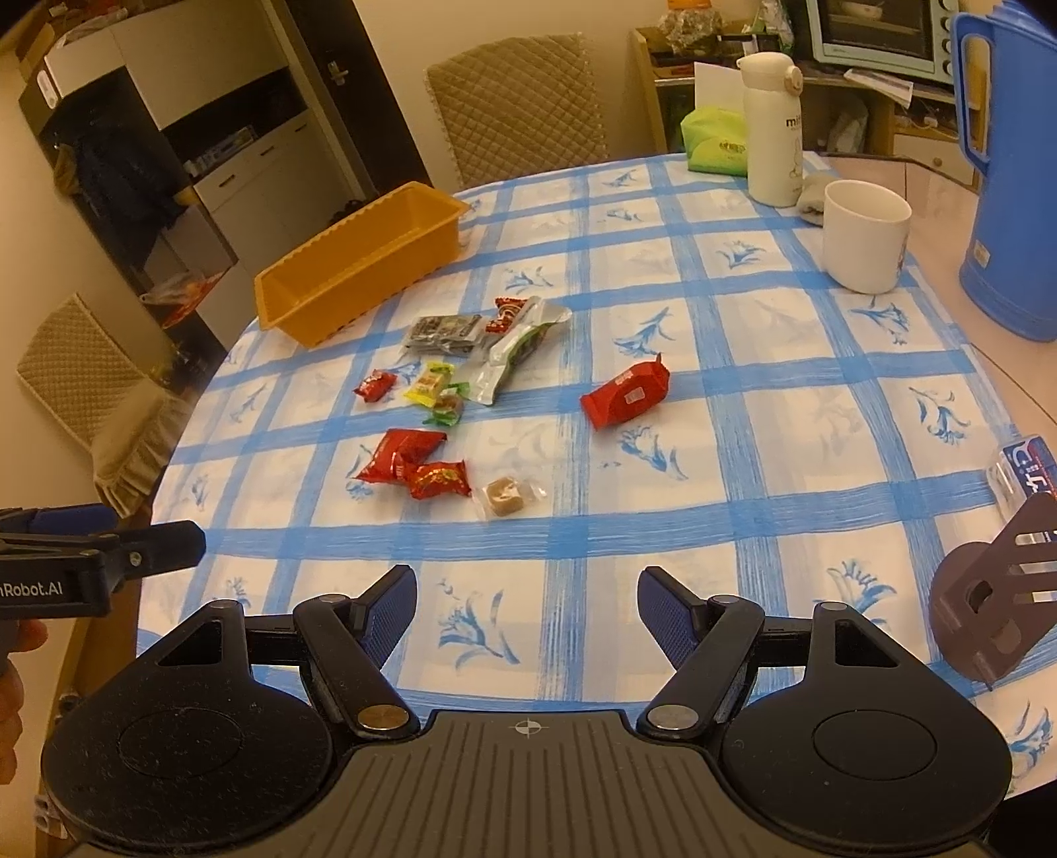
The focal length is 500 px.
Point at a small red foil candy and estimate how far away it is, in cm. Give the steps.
Location: (625, 397)
Endpoints: (589, 419), (668, 370)
Span in pixels = √((668 − 589)² + (419 − 370)²) = 93 px
True span ≈ 6.4 cm
Distance from the camera = focal length × true span ÷ span in pixels = 500 × 6.4 ÷ 93 = 34.4 cm
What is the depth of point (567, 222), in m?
0.552
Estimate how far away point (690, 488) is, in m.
0.298
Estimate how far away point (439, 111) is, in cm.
107.0
